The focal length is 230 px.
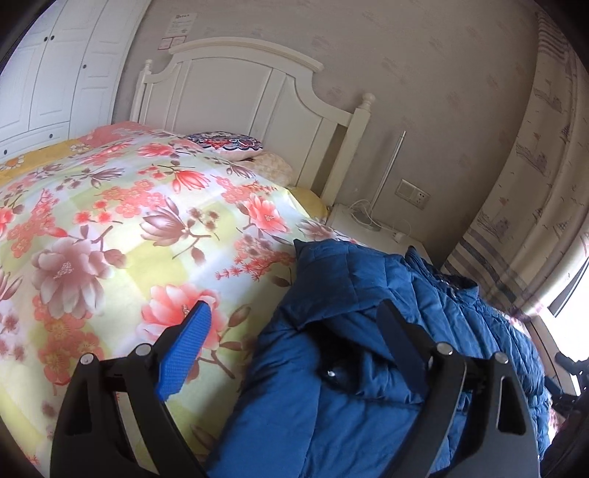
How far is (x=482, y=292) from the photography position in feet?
2.094

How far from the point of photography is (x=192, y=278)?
0.202 m

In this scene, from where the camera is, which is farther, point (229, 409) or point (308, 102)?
point (308, 102)

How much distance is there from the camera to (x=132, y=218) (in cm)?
18.3

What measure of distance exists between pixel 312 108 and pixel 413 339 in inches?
41.60

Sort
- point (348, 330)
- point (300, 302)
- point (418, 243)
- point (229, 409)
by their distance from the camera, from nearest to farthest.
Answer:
point (229, 409) → point (348, 330) → point (300, 302) → point (418, 243)

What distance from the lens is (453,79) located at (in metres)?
0.660

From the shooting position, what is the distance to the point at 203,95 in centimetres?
99.6

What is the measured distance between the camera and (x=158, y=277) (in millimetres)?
175

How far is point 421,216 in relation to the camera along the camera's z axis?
3.292 ft

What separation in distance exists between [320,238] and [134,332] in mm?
306

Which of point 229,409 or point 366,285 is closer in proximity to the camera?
point 229,409

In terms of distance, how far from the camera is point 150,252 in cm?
18.0

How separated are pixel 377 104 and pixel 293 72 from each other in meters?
0.418

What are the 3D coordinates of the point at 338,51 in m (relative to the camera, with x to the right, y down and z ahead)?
(0.213, -0.898, 0.775)

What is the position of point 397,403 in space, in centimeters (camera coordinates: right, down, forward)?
(8.8, 13.7, 14.0)

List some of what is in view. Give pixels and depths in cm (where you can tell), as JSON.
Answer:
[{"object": "curtain", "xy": [534, 184]}, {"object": "white nightstand", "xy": [354, 229], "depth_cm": 87.2}, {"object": "blue jacket", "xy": [349, 385], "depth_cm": 13.9}, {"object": "white headboard", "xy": [239, 96], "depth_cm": 96.0}, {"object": "wall socket", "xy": [412, 193], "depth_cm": 97.3}, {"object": "floral bedspread", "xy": [110, 228], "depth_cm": 16.2}]

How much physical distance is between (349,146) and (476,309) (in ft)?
2.750
